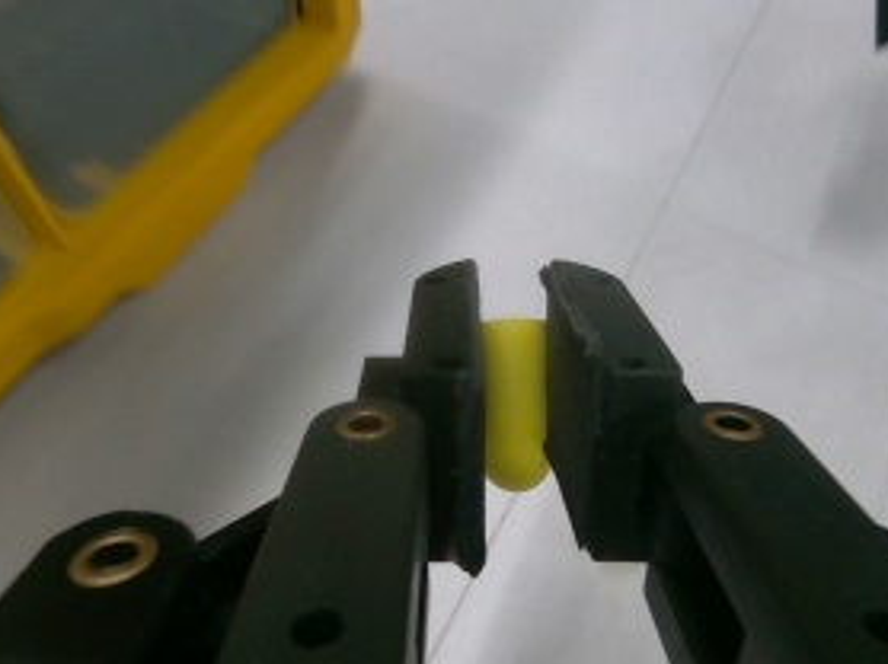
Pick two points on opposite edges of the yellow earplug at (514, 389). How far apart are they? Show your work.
Real span ≈ 2.4 cm
Opposite edges: (513, 320), (517, 489)
Span in the image = sqrt((517 - 513)^2 + (489 - 320)^2) = 169 px
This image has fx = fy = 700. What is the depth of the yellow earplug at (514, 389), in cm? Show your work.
Depth = focal length * real span / span in the image = 700 * 2.4 / 169 = 9.9 cm
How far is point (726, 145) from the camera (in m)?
0.262
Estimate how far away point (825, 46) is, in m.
0.296
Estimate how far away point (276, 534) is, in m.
0.062
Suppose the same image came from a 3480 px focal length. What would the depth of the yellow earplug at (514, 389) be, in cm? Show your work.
Depth = focal length * real span / span in the image = 3480 * 2.4 / 169 = 49.4 cm
